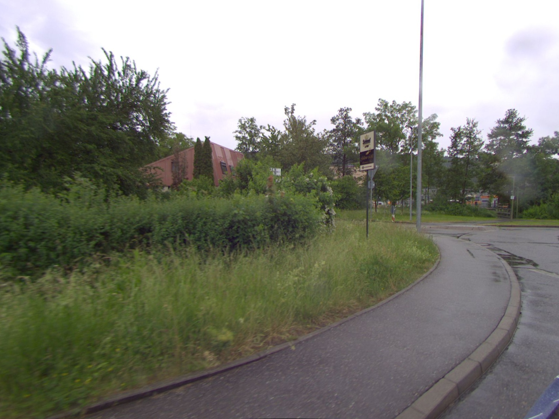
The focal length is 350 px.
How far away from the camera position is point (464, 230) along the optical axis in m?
17.8

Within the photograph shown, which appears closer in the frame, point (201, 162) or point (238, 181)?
point (238, 181)

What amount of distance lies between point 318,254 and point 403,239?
9.89ft

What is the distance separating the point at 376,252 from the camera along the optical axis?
6.30 m

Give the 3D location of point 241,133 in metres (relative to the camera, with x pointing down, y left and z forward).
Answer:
(-12.14, 6.27, 58.02)

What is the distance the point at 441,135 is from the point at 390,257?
46.4 meters

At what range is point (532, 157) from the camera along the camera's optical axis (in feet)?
146

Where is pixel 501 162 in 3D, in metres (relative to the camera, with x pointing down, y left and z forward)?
(-6.50, -32.11, 49.14)

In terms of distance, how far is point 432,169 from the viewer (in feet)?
175

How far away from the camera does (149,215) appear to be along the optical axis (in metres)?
5.35

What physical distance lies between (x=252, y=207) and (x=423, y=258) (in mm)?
3990

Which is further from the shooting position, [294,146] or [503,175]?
[503,175]

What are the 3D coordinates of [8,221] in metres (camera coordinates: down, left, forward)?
(0.13, 3.14, 4.11)

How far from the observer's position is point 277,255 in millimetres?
6146

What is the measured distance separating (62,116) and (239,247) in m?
11.9

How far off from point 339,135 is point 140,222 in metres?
57.9

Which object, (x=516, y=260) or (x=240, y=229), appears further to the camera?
(x=516, y=260)

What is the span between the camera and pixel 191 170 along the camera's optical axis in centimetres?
3881

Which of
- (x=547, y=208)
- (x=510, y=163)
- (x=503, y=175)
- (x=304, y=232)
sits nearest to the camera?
(x=304, y=232)

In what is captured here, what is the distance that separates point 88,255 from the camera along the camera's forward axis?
185 inches

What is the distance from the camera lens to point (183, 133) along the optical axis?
59285 mm

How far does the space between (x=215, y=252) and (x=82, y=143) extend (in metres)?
11.4

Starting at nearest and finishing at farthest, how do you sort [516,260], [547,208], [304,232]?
[304,232] < [516,260] < [547,208]
